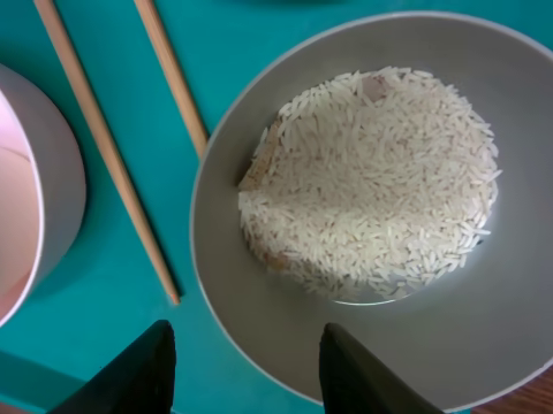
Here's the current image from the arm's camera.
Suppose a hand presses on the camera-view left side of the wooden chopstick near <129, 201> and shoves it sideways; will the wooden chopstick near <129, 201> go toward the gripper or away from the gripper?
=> toward the gripper
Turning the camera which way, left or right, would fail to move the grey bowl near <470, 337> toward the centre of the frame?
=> left
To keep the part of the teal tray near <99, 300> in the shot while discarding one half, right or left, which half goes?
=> right
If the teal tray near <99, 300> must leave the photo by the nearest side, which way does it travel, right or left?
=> left
